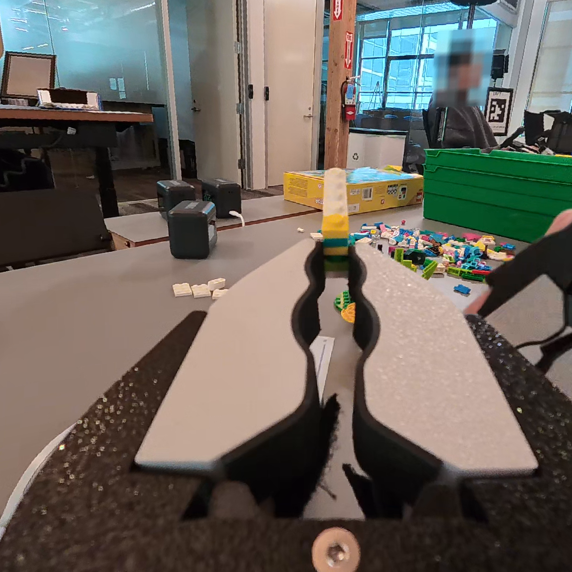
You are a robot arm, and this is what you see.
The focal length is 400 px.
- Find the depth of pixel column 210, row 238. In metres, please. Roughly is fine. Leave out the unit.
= 0.53
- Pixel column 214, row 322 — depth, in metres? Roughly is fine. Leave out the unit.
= 0.09
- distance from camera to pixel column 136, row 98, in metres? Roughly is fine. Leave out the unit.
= 3.97
